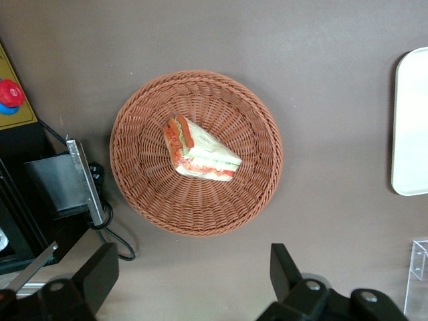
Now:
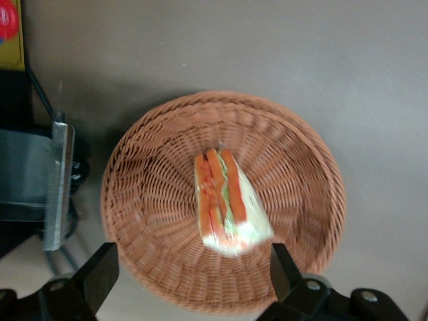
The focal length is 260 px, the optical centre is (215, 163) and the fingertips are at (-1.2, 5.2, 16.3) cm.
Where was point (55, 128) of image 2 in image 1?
[69, 146]
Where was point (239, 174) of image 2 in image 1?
[189, 125]
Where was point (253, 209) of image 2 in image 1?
[204, 142]
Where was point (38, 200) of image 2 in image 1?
[81, 201]
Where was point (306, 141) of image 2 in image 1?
[223, 85]
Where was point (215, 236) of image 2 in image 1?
[182, 165]
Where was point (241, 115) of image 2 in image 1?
[177, 87]
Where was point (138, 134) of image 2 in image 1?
[119, 129]
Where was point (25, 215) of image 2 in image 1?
[75, 211]
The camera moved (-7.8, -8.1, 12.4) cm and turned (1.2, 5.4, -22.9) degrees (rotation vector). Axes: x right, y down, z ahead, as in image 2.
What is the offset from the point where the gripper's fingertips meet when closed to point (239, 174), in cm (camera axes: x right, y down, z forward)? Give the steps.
Same point in image 1: (189, 125)
Lens distortion: small
Without the rotation = (189, 125) rotated by (-1.2, -5.4, 22.9) degrees = (181, 118)
Parallax in x = 181 - 239 = -58 px
Pixels from centre = 181 - 215 = -34 px
Depth = (focal length · move right - pixels from centre · move ahead) / parallax = (260 · (-7.8) - (-34) · 12.4) / (-58) = (-2028 - (-421.6)) / (-58) = -1606.4 / (-58) = 27.7 cm
Right of the camera = (x - centre x) · depth / focal length = (239 - 215) · 27.7 / 260 = 2.6 cm
Down from the camera = (y - centre y) · depth / focal length = (174 - 163) · 27.7 / 260 = 1.2 cm
From the fingertips = (right, down, depth) - fingertips = (2.6, 1.2, 27.7) - (-1.2, 5.2, 16.3) = (3.8, -4.0, 11.4) cm
Would closing now pinch that exact spot? no
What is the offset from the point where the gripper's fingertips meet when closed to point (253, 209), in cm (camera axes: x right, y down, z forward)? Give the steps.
Same point in image 1: (204, 142)
Lens distortion: small
Without the rotation = (204, 142) rotated by (-1.2, -5.4, 22.9) degrees = (188, 140)
Parallax in y = 140 - 209 = -69 px
Pixels from centre = 140 - 163 = -23 px
Depth = (focal length · move down - pixels from centre · move ahead) / parallax = (260 · (-8.1) - (-23) · 12.4) / (-69) = (-2106 - (-285.2)) / (-69) = -1820.8 / (-69) = 26.4 cm
Right of the camera = (x - centre x) · depth / focal length = (253 - 215) · 26.4 / 260 = 3.9 cm
Down from the camera = (y - centre y) · depth / focal length = (209 - 163) · 26.4 / 260 = 4.7 cm
From the fingertips = (right, down, depth) - fingertips = (3.9, 4.7, 26.4) - (-1.2, 5.2, 16.3) = (5.1, -0.5, 10.1) cm
Would closing now pinch that exact spot? no
